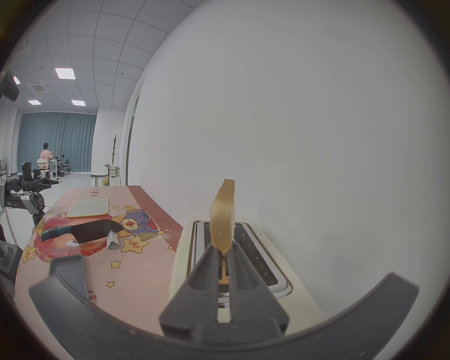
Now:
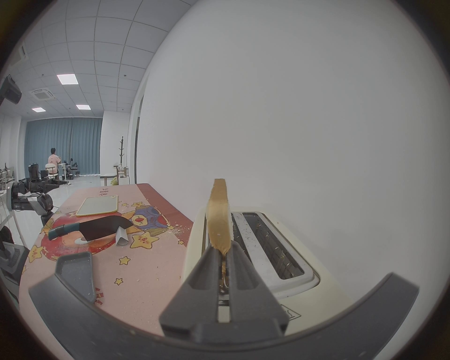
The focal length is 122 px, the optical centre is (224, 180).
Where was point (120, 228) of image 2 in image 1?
[111, 232]
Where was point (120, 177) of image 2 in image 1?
[111, 177]
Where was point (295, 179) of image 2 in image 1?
[279, 193]
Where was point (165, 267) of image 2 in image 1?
[154, 271]
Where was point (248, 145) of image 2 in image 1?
[237, 158]
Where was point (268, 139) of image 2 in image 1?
[256, 153]
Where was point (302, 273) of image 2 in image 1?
[276, 282]
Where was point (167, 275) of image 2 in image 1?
[157, 279]
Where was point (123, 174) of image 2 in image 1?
[114, 174]
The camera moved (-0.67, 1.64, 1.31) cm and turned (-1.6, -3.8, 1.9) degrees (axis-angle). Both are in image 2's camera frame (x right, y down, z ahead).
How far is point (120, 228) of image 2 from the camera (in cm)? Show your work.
In image 1: (111, 232)
Lens distortion: too large to triangulate
Estimated depth: about 28.1 cm
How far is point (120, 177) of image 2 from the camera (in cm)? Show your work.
In image 1: (111, 177)
Lens distortion: too large to triangulate
Estimated depth: about 263.3 cm
